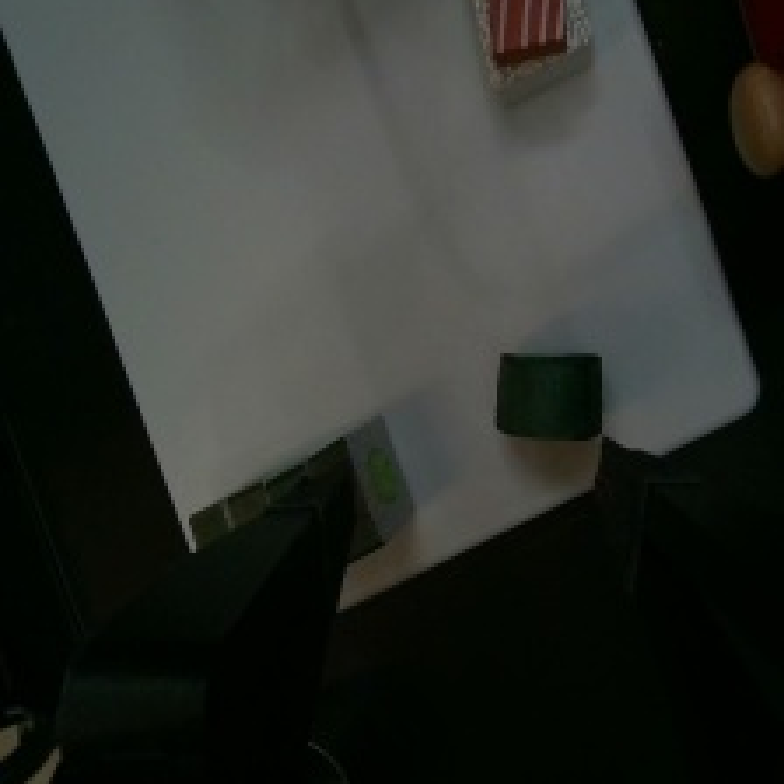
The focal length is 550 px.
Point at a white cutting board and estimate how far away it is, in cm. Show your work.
Location: (299, 201)
Opposite edges: (105, 309), (667, 106)
Size in the image = sqrt((667 - 105)^2 + (309 - 106)^2) = 598 px
True size: about 27.1 cm
Distance from the camera = focal length * true size / size in the image = 550 * 27.1 / 598 = 24.9 cm
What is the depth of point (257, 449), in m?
0.26
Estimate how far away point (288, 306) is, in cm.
25.0
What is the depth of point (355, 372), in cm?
24.5
